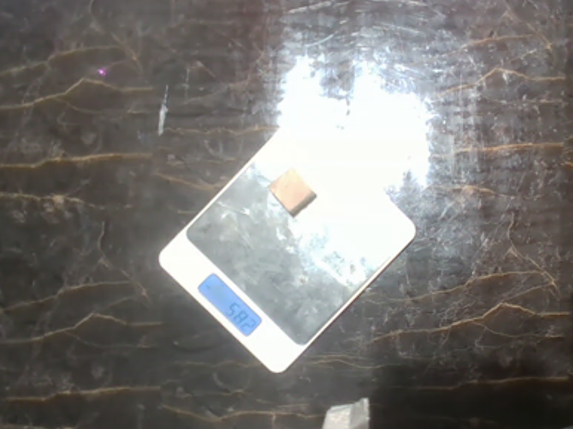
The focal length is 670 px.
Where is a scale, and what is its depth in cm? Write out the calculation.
Position in the image: (297, 235)
Edge pixels: (216, 318), (356, 174)
Size in pixels = √((356 − 216)² + (318 − 174)²) = 201 px
True size ≈ 12.5 cm
Distance from the camera = focal length × true size / size in pixels = 670 × 12.5 / 201 = 41.7 cm
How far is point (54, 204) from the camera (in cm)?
42.4
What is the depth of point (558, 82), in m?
0.420
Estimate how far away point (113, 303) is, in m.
0.425
